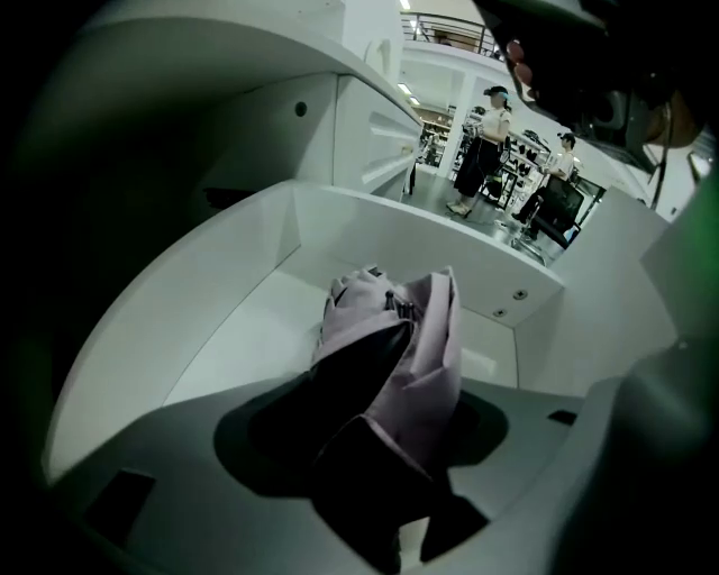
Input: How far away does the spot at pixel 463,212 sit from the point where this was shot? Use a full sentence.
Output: In this image, the depth of the spot at pixel 463,212 is roughly 5.7 feet.
